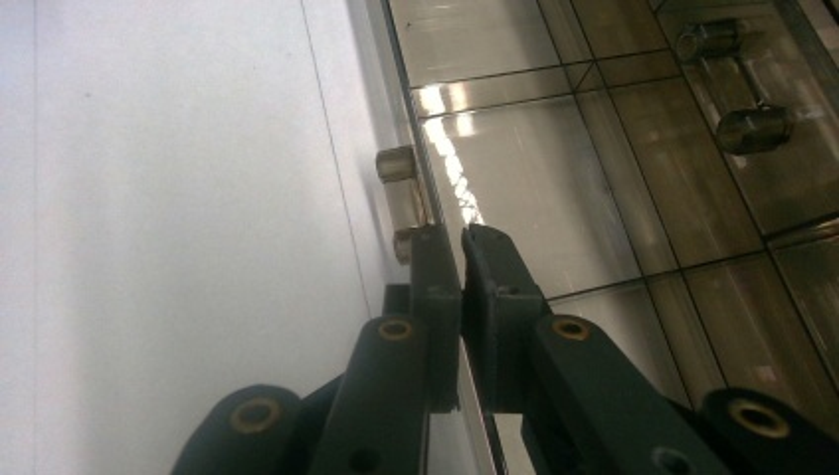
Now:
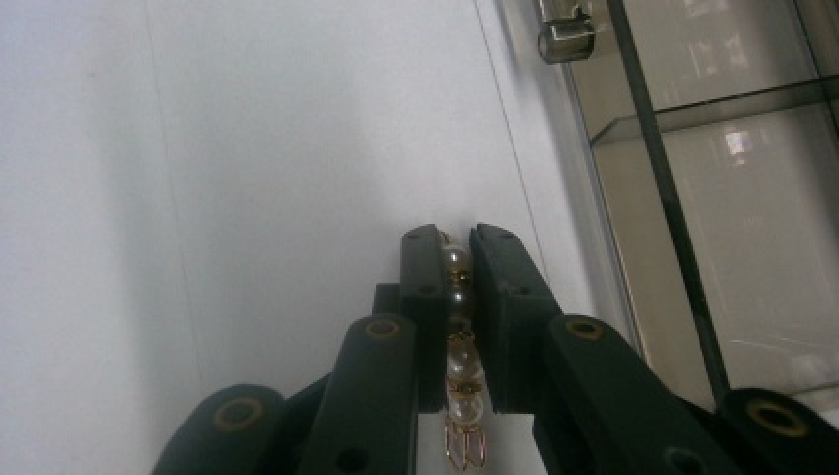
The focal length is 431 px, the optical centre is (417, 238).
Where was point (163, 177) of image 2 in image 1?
[30, 375]
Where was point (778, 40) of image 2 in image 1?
[601, 229]
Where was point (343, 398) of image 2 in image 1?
on the gripper
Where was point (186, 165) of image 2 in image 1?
[57, 361]
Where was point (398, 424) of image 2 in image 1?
on the gripper
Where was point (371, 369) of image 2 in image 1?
on the gripper
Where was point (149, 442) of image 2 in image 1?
out of view
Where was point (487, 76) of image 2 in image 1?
[353, 266]
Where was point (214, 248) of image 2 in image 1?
[75, 448]
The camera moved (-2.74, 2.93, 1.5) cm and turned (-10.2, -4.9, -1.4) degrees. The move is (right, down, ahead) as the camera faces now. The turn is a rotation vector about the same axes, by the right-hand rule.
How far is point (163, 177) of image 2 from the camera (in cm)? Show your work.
Match in image 1: (30, 375)
Lens distortion: small
Without the rotation = (30, 375) rotated by (10.2, 4.9, 1.4) degrees = (102, 280)
Shift in y = 280 - 177 = 103 px
Pixels from centre = 280 - 238 = 42 px
Depth = (focal length × move down - pixels from centre × move ahead) / shift = (431 × 2.93 - 42 × 1.5) / 103 = (1262.83 - 63) / 103 = 1199.83 / 103 = 11.6 cm
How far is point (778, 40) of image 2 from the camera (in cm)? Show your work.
Match in image 1: (601, 229)
Lens distortion: small
Without the rotation = (601, 229) rotated by (10.2, 4.9, 1.4) degrees = (652, 154)
Shift in x = 652 - 778 = -126 px
Pixels from centre = 652 - 417 = 235 px
Depth = (focal length × move right - pixels from centre × move ahead) / shift = (431 × (-2.74) - 235 × 1.5) / (-126) = (-1180.94 - 352.5) / (-126) = -1533.44 / (-126) = 12.2 cm
